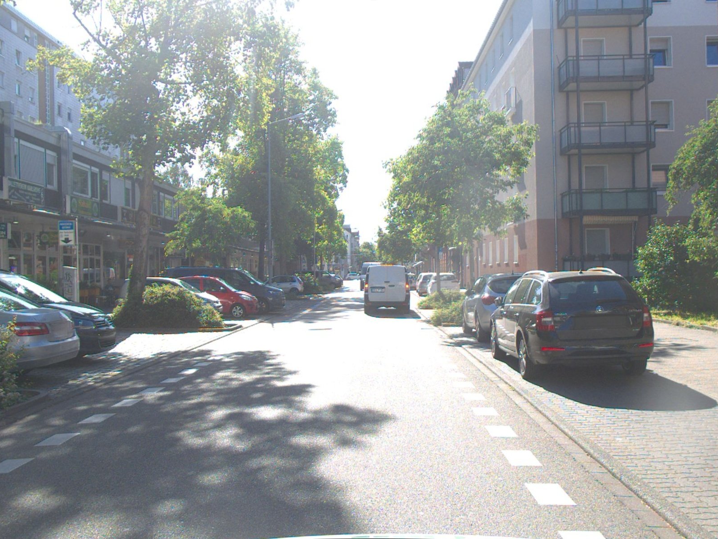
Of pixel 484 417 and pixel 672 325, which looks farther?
pixel 672 325

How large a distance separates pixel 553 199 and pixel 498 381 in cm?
2444

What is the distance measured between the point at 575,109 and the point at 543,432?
28.9 meters

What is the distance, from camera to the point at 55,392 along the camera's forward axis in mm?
10562

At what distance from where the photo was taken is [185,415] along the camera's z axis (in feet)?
27.3

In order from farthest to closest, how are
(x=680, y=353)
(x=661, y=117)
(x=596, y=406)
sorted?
(x=661, y=117)
(x=680, y=353)
(x=596, y=406)

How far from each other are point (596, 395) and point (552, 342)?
1.03 meters

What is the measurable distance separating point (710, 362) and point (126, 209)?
92.8ft

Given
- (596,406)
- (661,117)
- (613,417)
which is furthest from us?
(661,117)

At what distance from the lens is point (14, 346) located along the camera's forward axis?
10.4m

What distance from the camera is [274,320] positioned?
2741 centimetres

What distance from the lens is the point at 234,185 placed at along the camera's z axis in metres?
46.3

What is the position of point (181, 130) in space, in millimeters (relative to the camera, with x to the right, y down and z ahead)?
(-5237, -3915, 21440)

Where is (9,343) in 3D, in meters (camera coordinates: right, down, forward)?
(-4.98, 1.00, 10.43)

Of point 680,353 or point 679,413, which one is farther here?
point 680,353

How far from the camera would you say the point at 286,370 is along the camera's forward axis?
11844 millimetres

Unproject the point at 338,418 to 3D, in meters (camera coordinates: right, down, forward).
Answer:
(-0.22, 1.50, 7.70)

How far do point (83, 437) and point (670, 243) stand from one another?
59.1 ft

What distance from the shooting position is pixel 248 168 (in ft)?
148

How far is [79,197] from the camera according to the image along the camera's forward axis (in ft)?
111

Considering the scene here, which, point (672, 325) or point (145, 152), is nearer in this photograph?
point (672, 325)

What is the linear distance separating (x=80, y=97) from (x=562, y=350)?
58.8ft

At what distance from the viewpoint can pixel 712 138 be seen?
16.8 m
